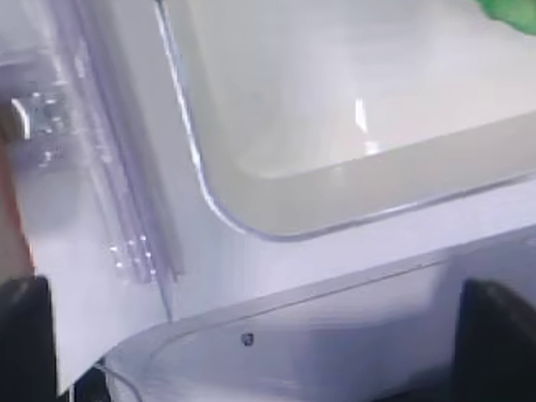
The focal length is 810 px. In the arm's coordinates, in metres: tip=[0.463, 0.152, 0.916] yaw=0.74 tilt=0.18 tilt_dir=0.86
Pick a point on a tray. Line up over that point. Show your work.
Tray: at (267, 62)
Spot straight below the gripper: (173, 73)
Error right in the image ≈ 0.030 m
Error up in the image ≈ -0.001 m
Image right, in the arm's axes = (cos(yaw), sin(yaw)) = (cos(0.74), sin(0.74)) = (0.738, 0.674)
Image up, in the arm's axes = (-sin(yaw), cos(yaw)) = (-0.674, 0.738)
Move = error right × image right + error up × image up = 0.030 × (0.738, 0.674) + (-0.001) × (-0.674, 0.738) = (0.023, 0.019) m
Goal = tip + move = (0.463, 0.152) + (0.023, 0.019) = (0.486, 0.171) m
Length of the move = √(0.023² + 0.019²) = 0.030 m
Lined up already (within 0.02 m)? 0.030 ≥ 0.02, so no
